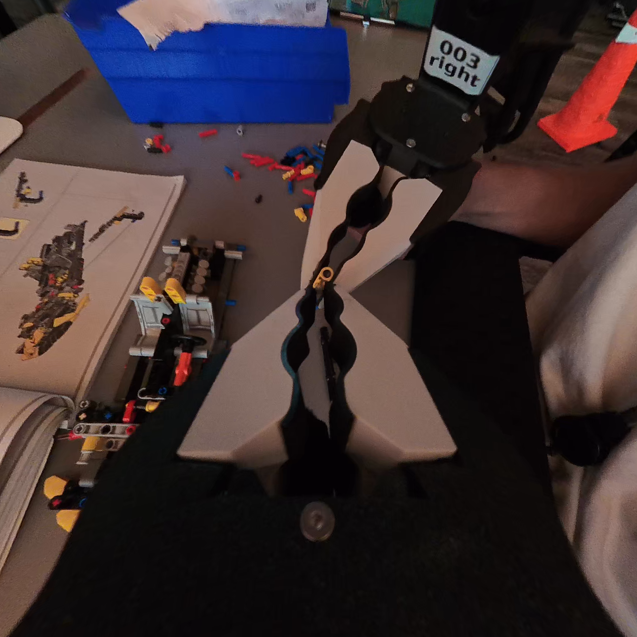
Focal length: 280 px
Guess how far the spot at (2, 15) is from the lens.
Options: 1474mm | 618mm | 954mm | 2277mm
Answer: 1474mm
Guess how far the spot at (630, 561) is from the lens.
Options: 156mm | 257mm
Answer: 156mm
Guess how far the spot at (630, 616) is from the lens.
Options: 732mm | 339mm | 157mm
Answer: 157mm
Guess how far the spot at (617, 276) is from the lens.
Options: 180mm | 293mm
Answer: 180mm
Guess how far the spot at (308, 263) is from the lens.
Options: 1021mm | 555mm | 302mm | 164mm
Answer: 164mm
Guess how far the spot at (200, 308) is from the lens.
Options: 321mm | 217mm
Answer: 217mm
